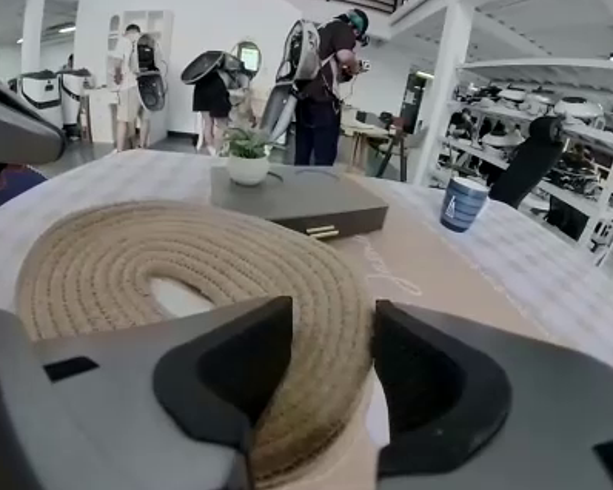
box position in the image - (301,202)
